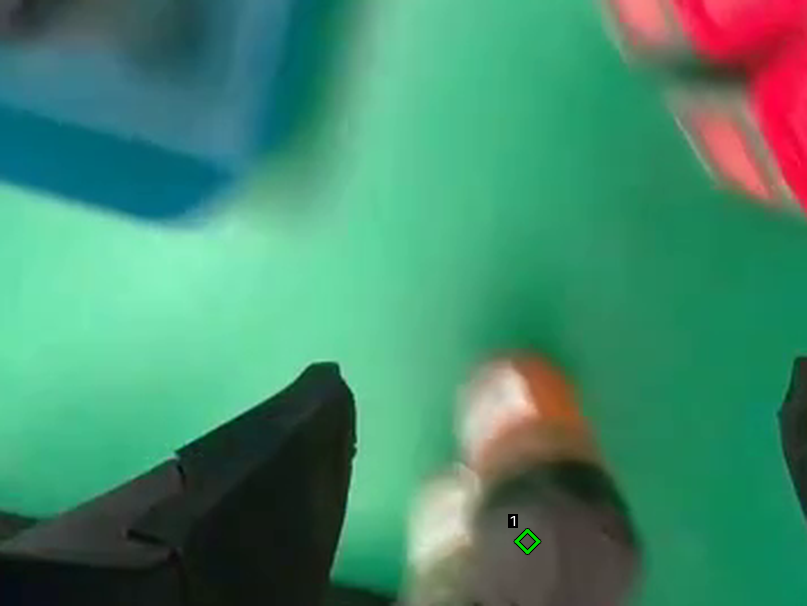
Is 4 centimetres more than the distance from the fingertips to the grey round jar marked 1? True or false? false
